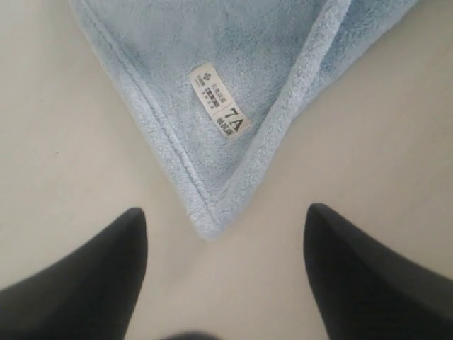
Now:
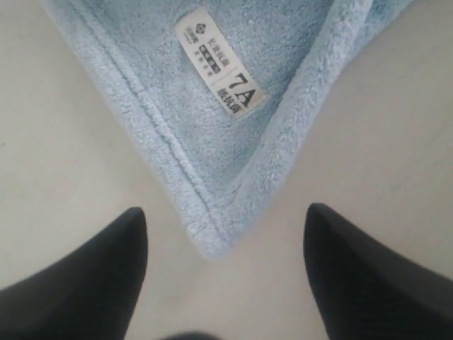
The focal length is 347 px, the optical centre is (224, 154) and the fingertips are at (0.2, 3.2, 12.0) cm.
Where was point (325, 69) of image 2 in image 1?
[287, 107]
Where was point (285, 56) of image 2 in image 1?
[264, 97]
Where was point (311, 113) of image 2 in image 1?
[278, 136]
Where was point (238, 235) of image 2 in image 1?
[227, 220]
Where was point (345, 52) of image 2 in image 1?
[301, 96]
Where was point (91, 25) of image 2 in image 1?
[131, 71]
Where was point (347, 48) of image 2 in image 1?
[303, 94]
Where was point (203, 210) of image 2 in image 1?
[202, 204]
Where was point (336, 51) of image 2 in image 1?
[294, 95]
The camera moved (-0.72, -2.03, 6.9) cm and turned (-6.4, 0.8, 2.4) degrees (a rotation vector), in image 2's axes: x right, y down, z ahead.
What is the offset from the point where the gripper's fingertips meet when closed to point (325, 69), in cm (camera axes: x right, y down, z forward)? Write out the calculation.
Same point in image 1: (287, 107)
Lens distortion: small
Without the rotation = (287, 107) rotated by (6.4, -0.8, -2.4) degrees = (280, 64)
Parallax in x = 280 - 325 = -45 px
Pixels from centre = 280 - 224 = 56 px
Depth = (focal length × move right - pixels from centre × move ahead) / parallax = (347 × (-0.72) - 56 × 6.9) / (-45) = (-249.84 - 386.4) / (-45) = -636.24 / (-45) = 14.1 cm
Right of the camera = (x - centre x) × depth / focal length = (325 - 224) × 14.1 / 347 = 4.1 cm
Down from the camera = (y - centre y) × depth / focal length = (69 - 154) × 14.1 / 347 = -3.5 cm
Offset = (right, down, depth) - fingertips = (4.1, -3.5, 14.1) - (0.2, 3.2, 12.0) = (3.9, -6.7, 2.1) cm
Between the fingers? no
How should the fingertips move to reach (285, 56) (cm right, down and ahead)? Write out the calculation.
Same point in image 1: (264, 97)
Lens distortion: small
Without the rotation = (264, 97) rotated by (6.4, -0.8, -2.4) degrees = (257, 55)
Parallax in x = 257 - 285 = -28 px
Pixels from centre = 257 - 224 = 33 px
Depth = (focal length × move right - pixels from centre × move ahead) / parallax = (347 × (-0.72) - 33 × 6.9) / (-28) = (-249.84 - 227.7) / (-28) = -477.54 / (-28) = 17.1 cm
Right of the camera = (x - centre x) × depth / focal length = (285 - 224) × 17.1 / 347 = 3.0 cm
Down from the camera = (y - centre y) × depth / focal length = (56 - 154) × 17.1 / 347 = -4.8 cm
Offset = (right, down, depth) - fingertips = (3.0, -4.8, 17.1) - (0.2, 3.2, 12.0) = (2.8, -8.0, 5.1) cm
Between the fingers? no
